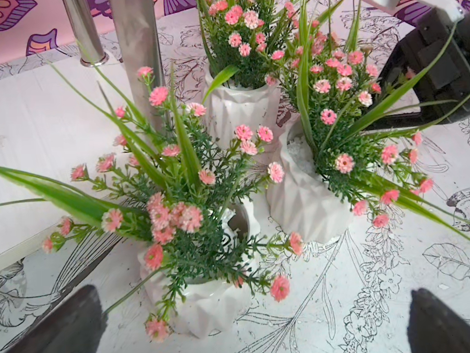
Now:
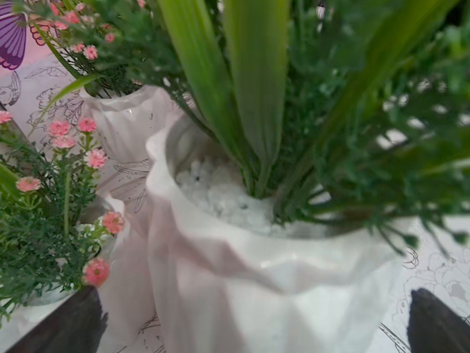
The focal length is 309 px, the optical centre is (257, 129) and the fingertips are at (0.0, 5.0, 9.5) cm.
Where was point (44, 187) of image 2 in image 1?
[217, 181]
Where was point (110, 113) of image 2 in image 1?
[229, 103]
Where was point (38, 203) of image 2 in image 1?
[205, 193]
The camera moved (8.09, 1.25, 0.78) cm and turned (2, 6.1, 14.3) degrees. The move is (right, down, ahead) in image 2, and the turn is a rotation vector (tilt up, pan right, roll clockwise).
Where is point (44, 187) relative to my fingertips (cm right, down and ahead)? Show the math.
Match in image 1: (217, 181)
Lens distortion: small
Corrected for the turn = (217, 181) rotated by (-2, -6.1, -14.3) degrees = (199, 206)
Parallax in x = 199 − 44 = 155 px
Pixels from centre = 199 − 257 = -58 px
Depth = (focal length × move right − pixels from centre × move ahead) / parallax = (309 × 8.09 − (-58) × 0.78) / 155 = (2499.81 − (-45.24)) / 155 = 2545.05 / 155 = 16.4 cm
Right of the camera ≈ -11.3 cm
Down from the camera ≈ 2.9 cm
Offset = (right, down, depth) − fingertips = (-11.3, 2.9, 16.4) − (0.0, 5.0, 9.5) = (-11.3, -2.1, 6.9) cm
Between the fingers? no
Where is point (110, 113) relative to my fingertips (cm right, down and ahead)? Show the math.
Match in image 1: (229, 103)
Lens distortion: small
Corrected for the turn = (229, 103) rotated by (-2, -6.1, -14.3) degrees = (191, 125)
Parallax in x = 191 − 110 = 81 px
Pixels from centre = 191 − 257 = -66 px
Depth = (focal length × move right − pixels from centre × move ahead) / parallax = (309 × 8.09 − (-66) × 0.78) / 81 = (2499.81 − (-51.48)) / 81 = 2551.29 / 81 = 31.5 cm
Right of the camera ≈ -14.9 cm
Down from the camera ≈ -1.5 cm
Offset = (right, down, depth) − fingertips = (-14.9, -1.5, 31.5) − (0.0, 5.0, 9.5) = (-14.9, -6.5, 22.0) cm
Between the fingers? no
